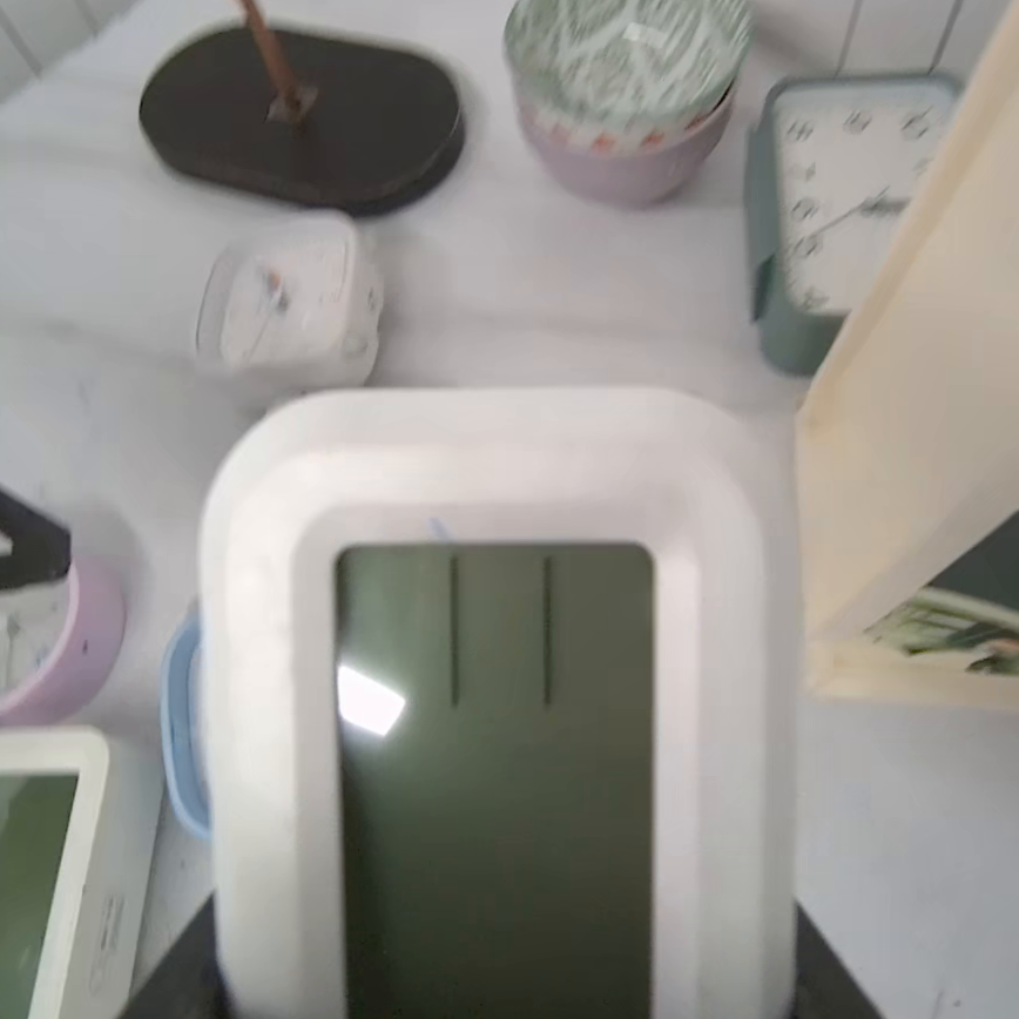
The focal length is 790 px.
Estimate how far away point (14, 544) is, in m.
0.219
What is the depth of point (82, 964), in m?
0.282
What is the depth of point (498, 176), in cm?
46.5
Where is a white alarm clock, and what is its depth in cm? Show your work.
Location: (294, 291)
Edges: (197, 324), (382, 290)
Apparent span = sqrt((382 - 197)**2 + (324 - 290)**2) = 188 px
Actual span ~ 9.5 cm
Depth = focal length * actual span / apparent span = 790 * 9.5 / 188 = 39.9 cm
